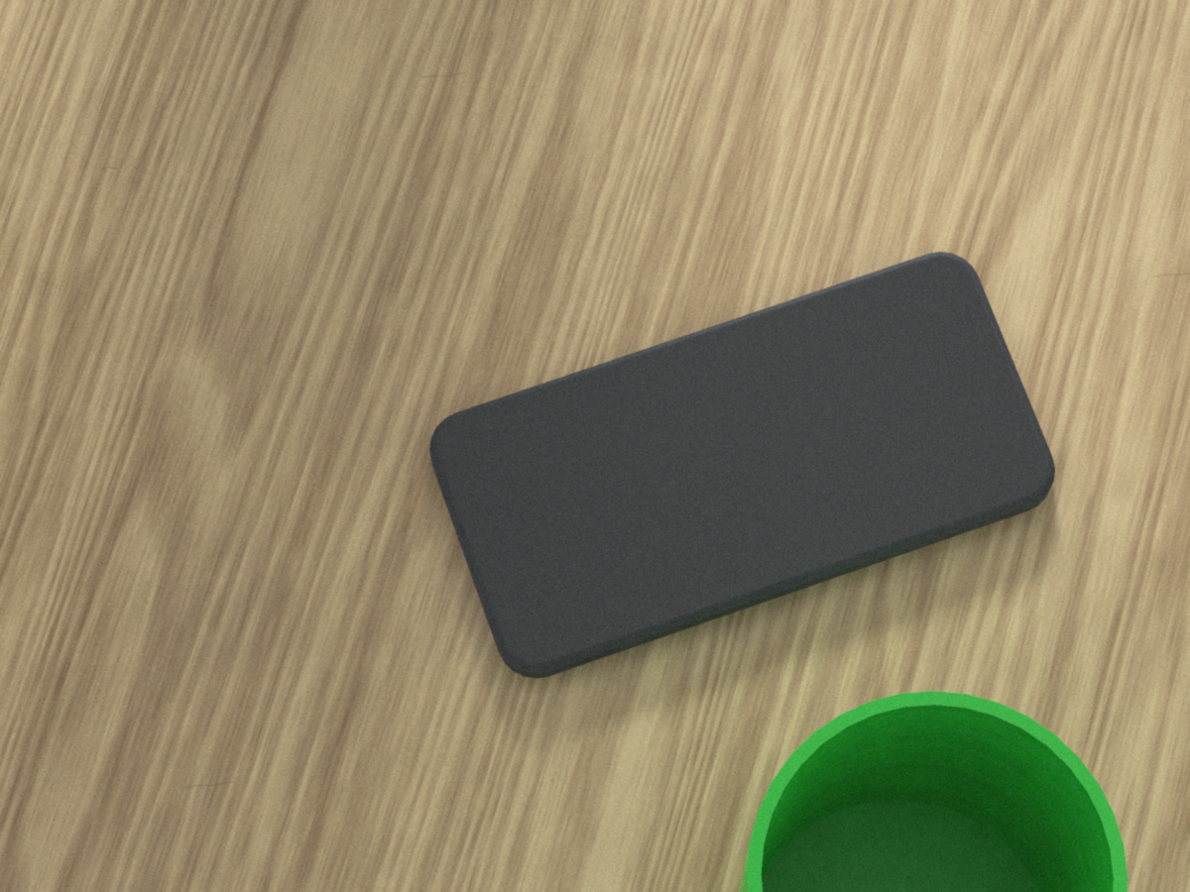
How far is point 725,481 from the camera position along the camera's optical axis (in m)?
0.869

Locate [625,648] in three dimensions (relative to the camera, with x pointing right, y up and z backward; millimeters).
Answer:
(7, -49, -862)

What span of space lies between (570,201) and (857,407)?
0.091m

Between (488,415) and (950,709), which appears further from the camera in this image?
(488,415)

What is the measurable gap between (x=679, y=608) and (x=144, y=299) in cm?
15.6

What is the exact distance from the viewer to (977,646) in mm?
865

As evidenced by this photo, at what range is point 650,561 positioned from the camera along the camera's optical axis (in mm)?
863

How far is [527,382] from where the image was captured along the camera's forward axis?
0.885 metres

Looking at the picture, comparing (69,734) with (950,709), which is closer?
(950,709)

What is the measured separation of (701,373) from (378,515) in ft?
0.285

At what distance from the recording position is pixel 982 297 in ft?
2.896

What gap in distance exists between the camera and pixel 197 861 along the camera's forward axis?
0.850 meters

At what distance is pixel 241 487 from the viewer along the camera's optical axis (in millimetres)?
877

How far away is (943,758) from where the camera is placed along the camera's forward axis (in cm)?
80.2

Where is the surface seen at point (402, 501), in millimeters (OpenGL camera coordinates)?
(-47, -14, -876)

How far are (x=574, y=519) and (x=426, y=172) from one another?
0.332 ft

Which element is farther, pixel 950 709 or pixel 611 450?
pixel 611 450

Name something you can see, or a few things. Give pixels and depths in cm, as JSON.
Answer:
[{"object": "phone", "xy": [740, 464], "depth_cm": 87.0}]
